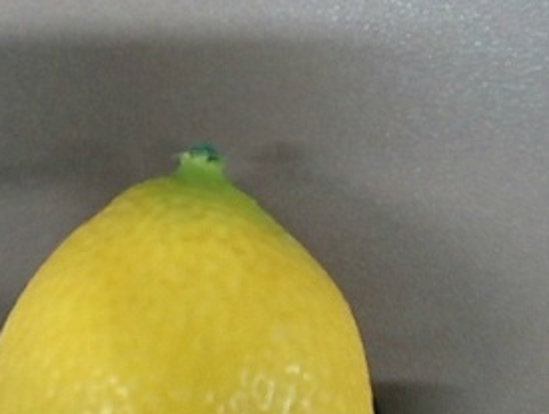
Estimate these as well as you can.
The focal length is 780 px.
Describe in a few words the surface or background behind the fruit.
A plain grey surface
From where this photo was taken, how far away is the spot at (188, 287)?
11.9 cm.
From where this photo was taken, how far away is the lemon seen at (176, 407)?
11.0 cm.
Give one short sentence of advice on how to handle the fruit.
Grip it gently around its widest part so the skin isn't bruised.
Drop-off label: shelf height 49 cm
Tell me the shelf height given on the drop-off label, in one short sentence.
The shelf height is 49 cm.
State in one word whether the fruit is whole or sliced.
Whole
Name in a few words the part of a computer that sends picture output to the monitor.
The graphics card (GPU)
